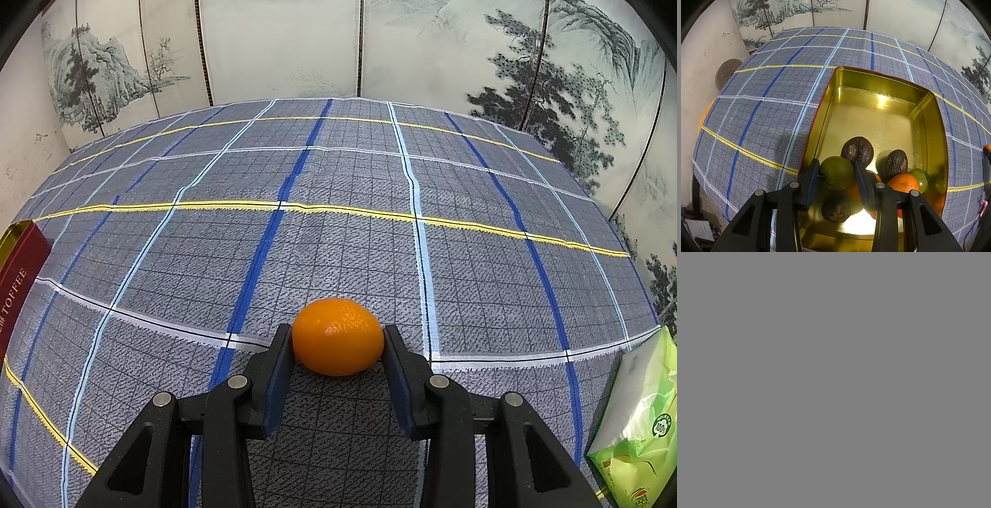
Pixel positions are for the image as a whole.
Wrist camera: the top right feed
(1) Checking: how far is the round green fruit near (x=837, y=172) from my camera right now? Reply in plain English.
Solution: Its depth is about 3.8 inches.
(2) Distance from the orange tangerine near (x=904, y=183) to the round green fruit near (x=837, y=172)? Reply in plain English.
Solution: I get 2.7 inches.
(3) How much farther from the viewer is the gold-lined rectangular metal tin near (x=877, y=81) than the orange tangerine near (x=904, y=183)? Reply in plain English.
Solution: 3.1 inches.
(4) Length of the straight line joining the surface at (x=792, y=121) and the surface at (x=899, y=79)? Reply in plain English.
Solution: Looks like 7.2 inches.
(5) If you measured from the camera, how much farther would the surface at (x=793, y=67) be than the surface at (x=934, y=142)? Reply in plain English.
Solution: The surface at (x=793, y=67) is 4.0 inches farther back.
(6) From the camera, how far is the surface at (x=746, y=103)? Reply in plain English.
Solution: The surface at (x=746, y=103) sits about 7.8 inches away.
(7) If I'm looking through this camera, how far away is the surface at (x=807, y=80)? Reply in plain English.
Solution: Somewhere near 8.6 inches.
